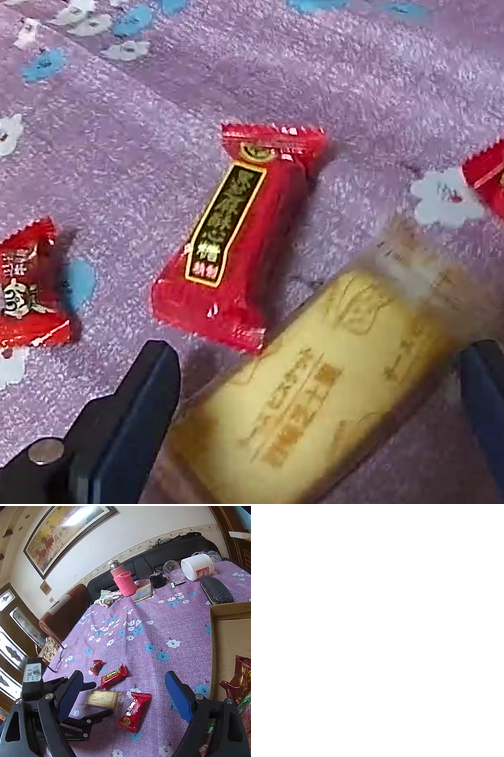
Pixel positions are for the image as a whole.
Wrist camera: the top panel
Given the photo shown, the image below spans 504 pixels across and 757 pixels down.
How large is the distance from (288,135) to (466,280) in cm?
6.9

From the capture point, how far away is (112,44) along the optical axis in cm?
20.9

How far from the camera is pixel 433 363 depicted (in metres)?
0.115

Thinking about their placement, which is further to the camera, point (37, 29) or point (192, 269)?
point (37, 29)

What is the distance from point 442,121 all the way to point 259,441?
11.5 cm

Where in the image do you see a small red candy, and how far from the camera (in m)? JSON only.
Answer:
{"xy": [25, 287], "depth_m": 0.141}

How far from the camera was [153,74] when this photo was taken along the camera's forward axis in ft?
0.626

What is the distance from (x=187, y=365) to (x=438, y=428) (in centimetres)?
6.8

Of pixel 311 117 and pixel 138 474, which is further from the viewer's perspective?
pixel 311 117

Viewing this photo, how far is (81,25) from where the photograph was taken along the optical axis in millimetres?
222

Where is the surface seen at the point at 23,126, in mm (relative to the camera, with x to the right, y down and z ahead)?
(-100, -52, 197)

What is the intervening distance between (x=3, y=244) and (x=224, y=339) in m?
0.082

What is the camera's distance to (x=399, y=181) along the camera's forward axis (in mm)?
148

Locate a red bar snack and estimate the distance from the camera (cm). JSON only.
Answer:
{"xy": [235, 238], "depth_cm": 13.3}

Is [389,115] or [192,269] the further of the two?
[389,115]

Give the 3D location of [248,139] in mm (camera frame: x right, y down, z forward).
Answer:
(-1, -35, 155)

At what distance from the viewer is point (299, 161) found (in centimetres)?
14.9

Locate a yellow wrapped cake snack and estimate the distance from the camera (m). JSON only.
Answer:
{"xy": [325, 394], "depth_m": 0.114}

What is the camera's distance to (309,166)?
6.09 inches

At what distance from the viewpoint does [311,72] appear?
0.175m
